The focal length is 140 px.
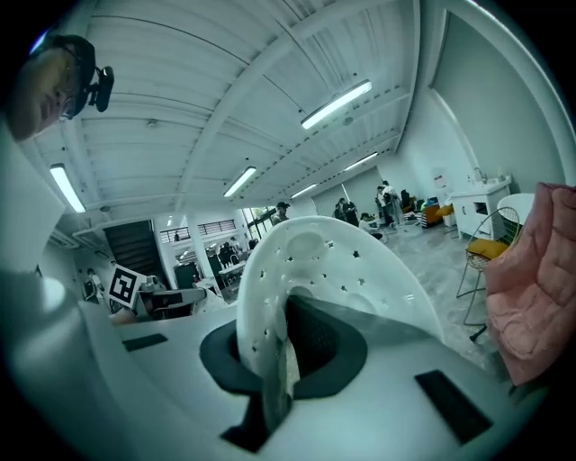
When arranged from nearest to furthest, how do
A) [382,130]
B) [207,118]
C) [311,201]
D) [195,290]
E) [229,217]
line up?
[195,290], [207,118], [382,130], [229,217], [311,201]

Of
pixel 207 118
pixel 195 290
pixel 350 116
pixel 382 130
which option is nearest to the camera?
pixel 195 290

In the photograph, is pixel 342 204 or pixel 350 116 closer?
pixel 350 116

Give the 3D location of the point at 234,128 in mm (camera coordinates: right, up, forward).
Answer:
(-815, 1601, 1796)

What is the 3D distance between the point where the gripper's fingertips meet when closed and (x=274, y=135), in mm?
2886

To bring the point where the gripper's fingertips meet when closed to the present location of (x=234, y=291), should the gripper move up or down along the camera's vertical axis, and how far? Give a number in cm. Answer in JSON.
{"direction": "down", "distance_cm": 175.1}

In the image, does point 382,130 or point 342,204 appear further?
point 342,204

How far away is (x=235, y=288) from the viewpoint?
3.678 meters

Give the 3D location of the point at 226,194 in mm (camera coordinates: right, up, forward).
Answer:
(-1538, 901, 3298)

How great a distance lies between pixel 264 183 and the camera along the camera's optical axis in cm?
411.4

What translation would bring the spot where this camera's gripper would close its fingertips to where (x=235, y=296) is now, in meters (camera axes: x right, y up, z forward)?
(-1.381, -1.821, 3.284)

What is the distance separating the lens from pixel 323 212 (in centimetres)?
551.7

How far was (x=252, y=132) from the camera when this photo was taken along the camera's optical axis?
2.046 metres

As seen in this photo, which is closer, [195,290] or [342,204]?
[195,290]

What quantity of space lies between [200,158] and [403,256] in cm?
401.8

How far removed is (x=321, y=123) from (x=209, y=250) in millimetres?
4713

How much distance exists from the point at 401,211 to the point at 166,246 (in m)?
7.364

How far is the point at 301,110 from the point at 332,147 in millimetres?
1868

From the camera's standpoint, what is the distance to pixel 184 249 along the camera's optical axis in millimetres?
3656

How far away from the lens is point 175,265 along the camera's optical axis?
10.593 ft

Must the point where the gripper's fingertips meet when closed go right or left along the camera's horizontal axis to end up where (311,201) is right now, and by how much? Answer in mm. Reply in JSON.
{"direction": "right", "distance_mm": 1107}

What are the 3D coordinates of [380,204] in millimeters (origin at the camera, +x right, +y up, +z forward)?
(3457, 876, 4343)

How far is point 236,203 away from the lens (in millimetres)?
4523

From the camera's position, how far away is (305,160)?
370.3cm

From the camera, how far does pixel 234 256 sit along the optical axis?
419.4 cm

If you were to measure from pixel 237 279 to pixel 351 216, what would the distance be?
4.557 metres

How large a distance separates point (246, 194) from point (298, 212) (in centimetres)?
231.0
